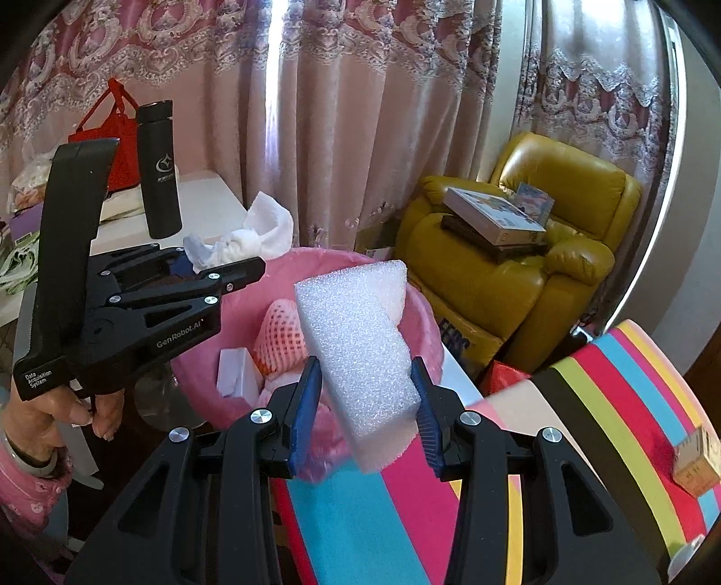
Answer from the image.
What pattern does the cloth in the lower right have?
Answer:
Multicolored stripes
depth of the white foam block near column 361, row 355
Tell me briefly.
Answer:
10.7 cm or so.
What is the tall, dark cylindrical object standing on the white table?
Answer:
A black bottle or flask
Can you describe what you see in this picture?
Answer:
I see my gripper holding a white foam block in front of a pink-lined bin of discarded items, with another gripper held by a person at the left, a colorful striped cloth, and a yellow armchair and patterned curtains behind.
